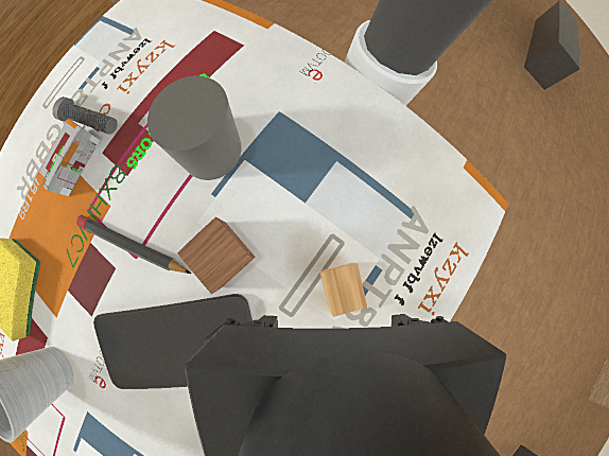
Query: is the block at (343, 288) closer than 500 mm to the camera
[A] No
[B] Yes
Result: B
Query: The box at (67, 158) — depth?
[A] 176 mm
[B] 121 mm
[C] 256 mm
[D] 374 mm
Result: A
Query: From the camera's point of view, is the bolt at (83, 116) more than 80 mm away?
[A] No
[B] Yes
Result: B
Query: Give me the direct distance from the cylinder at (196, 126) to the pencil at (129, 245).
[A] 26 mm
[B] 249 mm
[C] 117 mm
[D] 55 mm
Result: C
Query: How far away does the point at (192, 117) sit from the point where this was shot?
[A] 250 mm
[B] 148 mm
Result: B
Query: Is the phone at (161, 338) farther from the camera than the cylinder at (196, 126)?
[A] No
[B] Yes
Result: B
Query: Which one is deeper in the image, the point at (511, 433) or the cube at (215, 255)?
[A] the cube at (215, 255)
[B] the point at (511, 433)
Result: B
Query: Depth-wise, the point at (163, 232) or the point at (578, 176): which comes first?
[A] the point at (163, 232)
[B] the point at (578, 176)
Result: A
